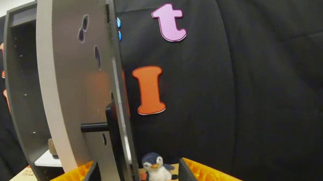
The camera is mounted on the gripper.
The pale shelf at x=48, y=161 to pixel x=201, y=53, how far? Approximately 94.8 centimetres
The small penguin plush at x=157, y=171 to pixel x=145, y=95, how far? Approximately 46.7 centimetres
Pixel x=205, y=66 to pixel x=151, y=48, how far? Approximately 32.5 centimetres
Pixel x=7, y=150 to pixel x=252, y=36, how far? Approximately 174.0 centimetres
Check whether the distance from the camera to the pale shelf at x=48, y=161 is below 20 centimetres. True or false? False
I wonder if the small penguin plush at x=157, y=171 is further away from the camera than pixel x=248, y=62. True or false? False
